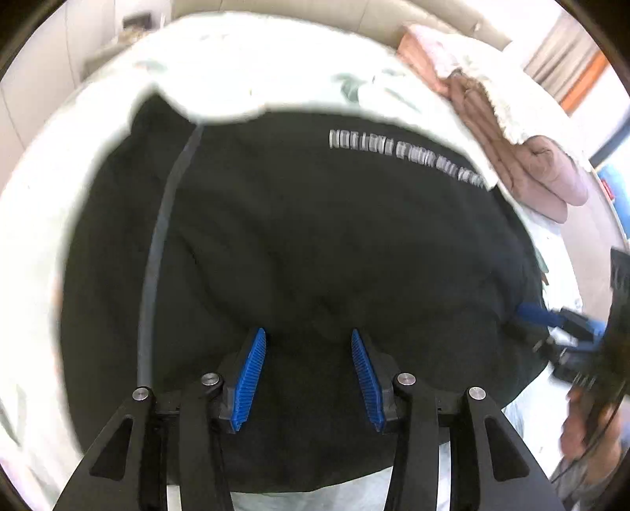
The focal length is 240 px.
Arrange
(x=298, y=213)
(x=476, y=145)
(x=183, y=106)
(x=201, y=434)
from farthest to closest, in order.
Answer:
1. (x=476, y=145)
2. (x=183, y=106)
3. (x=298, y=213)
4. (x=201, y=434)

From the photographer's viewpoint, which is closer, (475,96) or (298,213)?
(298,213)

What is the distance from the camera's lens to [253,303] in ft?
0.45

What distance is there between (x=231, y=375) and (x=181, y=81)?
1.626 feet

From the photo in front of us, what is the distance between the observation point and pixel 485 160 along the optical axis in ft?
1.78

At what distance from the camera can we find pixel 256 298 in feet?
0.45

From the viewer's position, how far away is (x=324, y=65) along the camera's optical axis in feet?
1.61

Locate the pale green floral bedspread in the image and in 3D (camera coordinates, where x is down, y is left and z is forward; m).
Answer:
(275,71), at (-0.393, 0.079, 0.404)

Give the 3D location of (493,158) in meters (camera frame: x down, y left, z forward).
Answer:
(-0.309, -0.552, 0.560)

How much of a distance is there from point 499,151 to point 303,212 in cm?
74.6

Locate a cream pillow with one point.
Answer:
[531, 105]

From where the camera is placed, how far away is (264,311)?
0.441ft

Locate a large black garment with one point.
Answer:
(315,236)

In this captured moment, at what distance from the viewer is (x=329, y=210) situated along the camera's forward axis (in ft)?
0.57

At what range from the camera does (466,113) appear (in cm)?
63.9

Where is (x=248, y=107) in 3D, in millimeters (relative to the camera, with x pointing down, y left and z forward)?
(-230, 101, 316)

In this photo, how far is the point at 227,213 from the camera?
0.521 feet

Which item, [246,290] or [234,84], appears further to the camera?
[234,84]

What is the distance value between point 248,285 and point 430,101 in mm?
818
